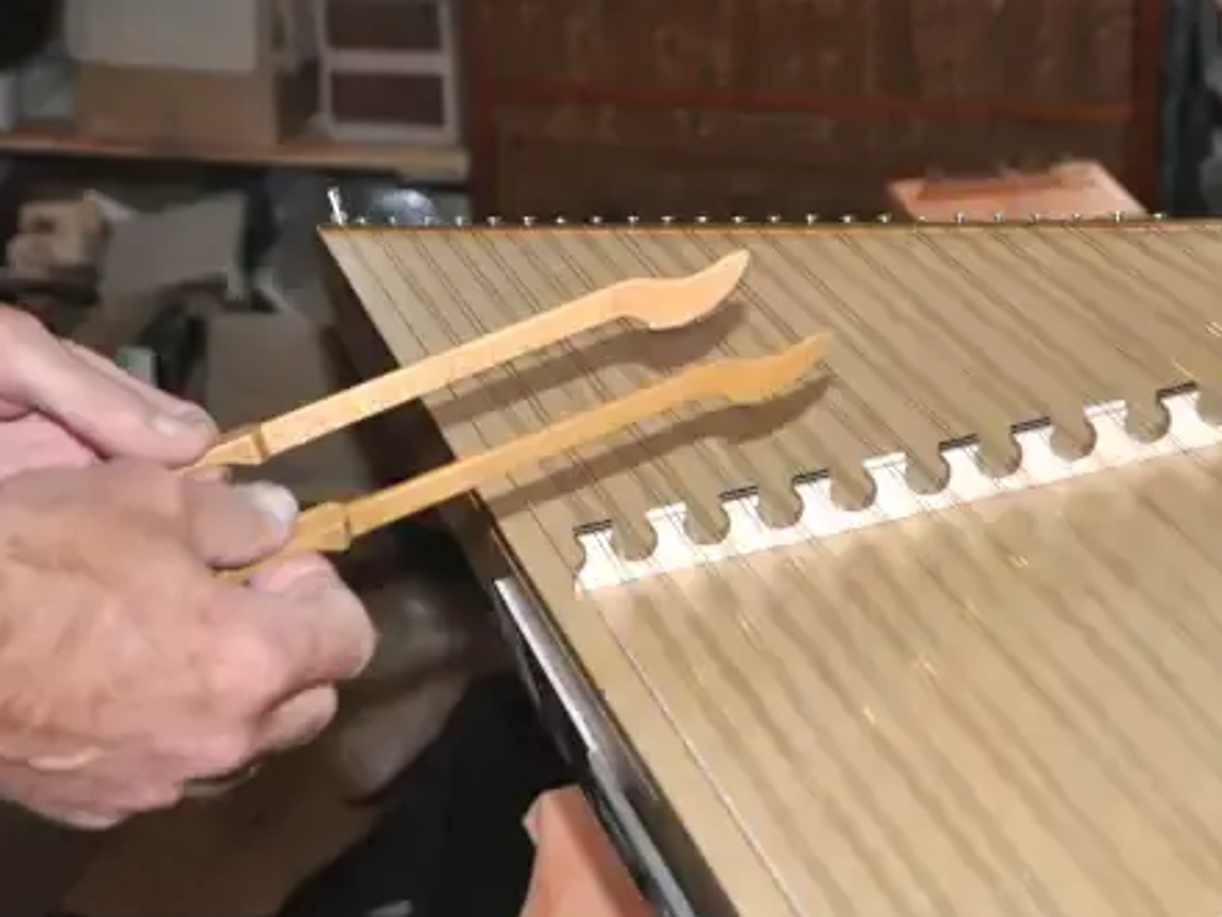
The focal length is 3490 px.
What's the depth of the cardboard box at (x=190, y=59) in this frame, in m? Digits only. Answer: 4.07
please estimate depth for the shelf at (x=276, y=157)
Give it in m. Digits only. Answer: 4.12
